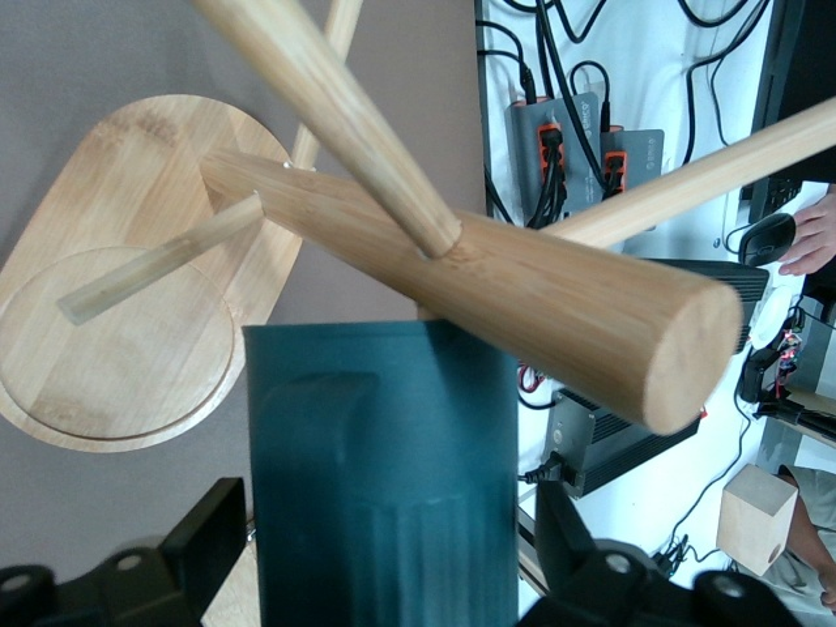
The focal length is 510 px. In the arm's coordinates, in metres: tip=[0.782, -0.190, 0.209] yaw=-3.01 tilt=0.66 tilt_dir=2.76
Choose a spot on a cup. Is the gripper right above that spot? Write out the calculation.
Cup: at (379, 444)
Where the gripper would land: (390, 510)
Error right in the picture ≈ -0.019 m
Error up in the picture ≈ 0.053 m
Picture right, in the arm's axes = (cos(yaw), sin(yaw)) = (cos(-3.01), sin(-3.01)) = (-0.991, -0.131)
Picture up, in the arm's axes = (-sin(yaw), cos(yaw)) = (0.131, -0.991)
Move = error right * picture right + error up * picture up = -0.019 * (-0.991, -0.131) + 0.053 * (0.131, -0.991) = (0.026, -0.050) m
Goal = tip + move = (0.782, -0.190) + (0.026, -0.050) = (0.808, -0.240) m
Length of the move = sqrt(0.026^2 + (-0.050)^2) = 0.056 m
Lined up (within 0.02 m)? 0.056 >= 0.02, so no
